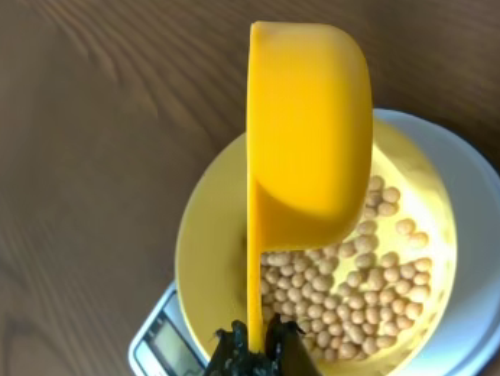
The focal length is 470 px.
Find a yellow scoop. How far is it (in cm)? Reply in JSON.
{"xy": [309, 93], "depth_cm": 10.2}
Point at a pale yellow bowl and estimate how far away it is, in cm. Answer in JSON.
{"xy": [213, 229], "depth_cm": 22.6}
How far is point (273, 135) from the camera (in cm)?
10.0
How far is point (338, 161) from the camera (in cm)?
10.1
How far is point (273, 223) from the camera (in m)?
0.101
